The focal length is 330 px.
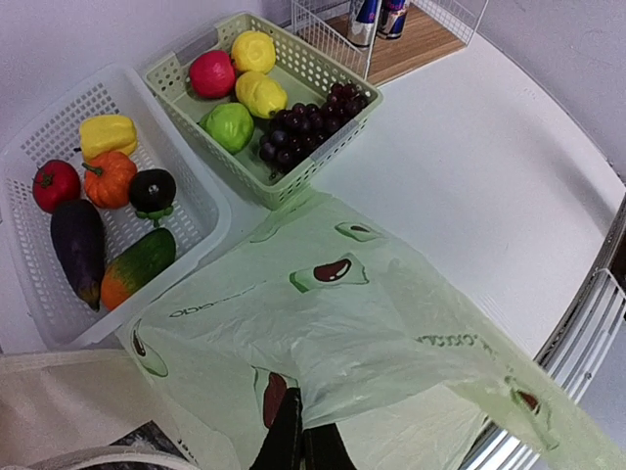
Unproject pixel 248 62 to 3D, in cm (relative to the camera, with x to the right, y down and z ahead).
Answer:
(-8.5, -25.9, 46.7)

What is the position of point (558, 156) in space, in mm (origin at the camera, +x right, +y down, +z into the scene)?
(473, -136, 483)

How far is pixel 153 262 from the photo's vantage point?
35.7 centimetres

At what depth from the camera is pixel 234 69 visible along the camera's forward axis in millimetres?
469

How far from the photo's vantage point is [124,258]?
354 millimetres

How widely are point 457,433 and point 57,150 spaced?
2.285ft

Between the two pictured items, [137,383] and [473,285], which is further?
[473,285]

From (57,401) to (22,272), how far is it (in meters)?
0.20

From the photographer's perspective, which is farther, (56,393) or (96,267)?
(96,267)

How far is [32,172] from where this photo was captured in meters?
0.40

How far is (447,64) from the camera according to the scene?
54.2 cm

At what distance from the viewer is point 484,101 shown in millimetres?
514

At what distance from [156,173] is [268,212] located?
15.6cm

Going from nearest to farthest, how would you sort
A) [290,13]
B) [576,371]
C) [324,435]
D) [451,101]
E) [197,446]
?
[324,435] → [197,446] → [576,371] → [451,101] → [290,13]

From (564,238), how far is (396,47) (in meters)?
0.45

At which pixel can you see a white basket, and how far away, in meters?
(217, 211), 0.329 meters

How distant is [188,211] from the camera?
428mm

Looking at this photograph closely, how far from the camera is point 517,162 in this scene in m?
0.47

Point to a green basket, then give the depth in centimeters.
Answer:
(333,147), 37.6 centimeters
